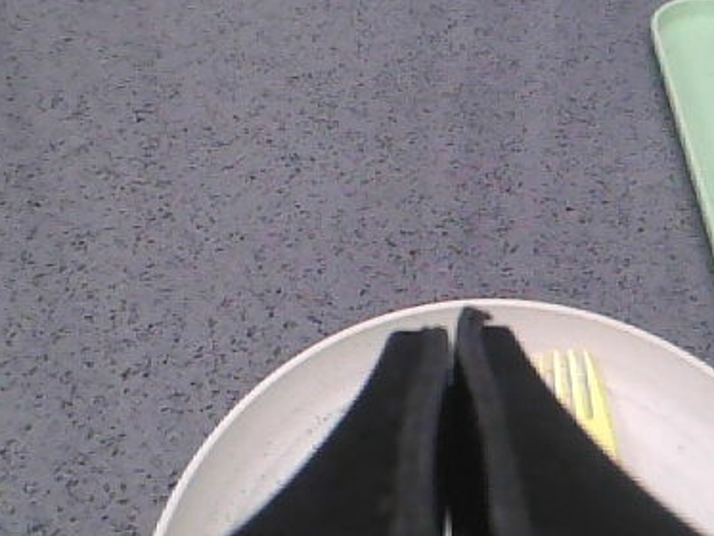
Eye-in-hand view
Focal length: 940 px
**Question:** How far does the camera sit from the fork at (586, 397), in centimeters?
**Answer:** 31.5 cm

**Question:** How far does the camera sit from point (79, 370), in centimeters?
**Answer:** 34.8 cm

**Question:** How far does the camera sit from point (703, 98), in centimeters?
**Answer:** 44.7 cm

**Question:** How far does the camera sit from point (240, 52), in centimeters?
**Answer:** 48.6 cm

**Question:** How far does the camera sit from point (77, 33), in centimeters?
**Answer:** 50.1 cm

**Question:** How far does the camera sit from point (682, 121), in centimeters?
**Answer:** 41.5 cm

